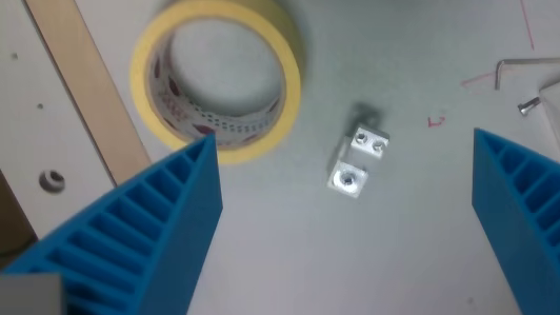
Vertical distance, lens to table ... 0.396 meters
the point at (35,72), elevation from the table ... 0.000 meters
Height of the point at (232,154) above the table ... 0.052 meters
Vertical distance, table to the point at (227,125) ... 0.016 meters
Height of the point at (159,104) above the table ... 0.041 meters
